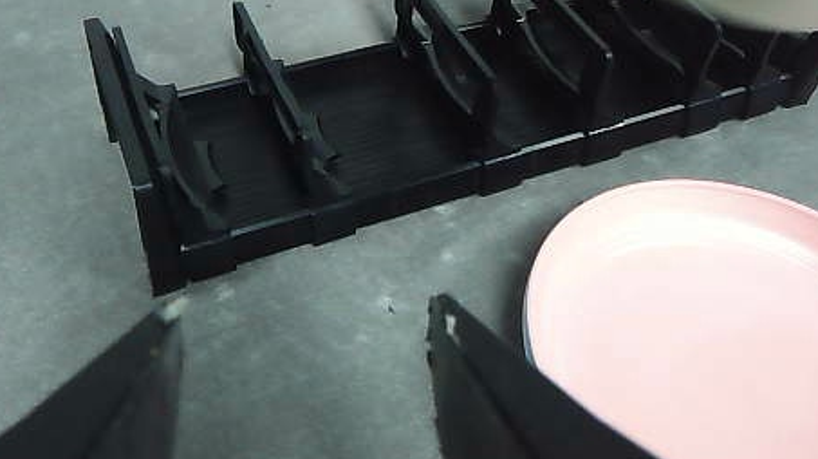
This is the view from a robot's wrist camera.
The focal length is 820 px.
1. does the gripper need to shift right to line up with the pink plate at <697, 311>
[A] Yes [B] No
A
2. In the approach direction, what's the distance between the fingertips and the pink plate at <697, 311>?
[A] 13.6 centimetres [B] 23.0 centimetres
B
3. Left of the end effector or right of it, where's the rack at <268, 161>?
[A] left [B] right
A
4. how far do the fingers have to go forward to get to the rack at <268, 161>
[A] 30.3 centimetres [B] 14.0 centimetres
A
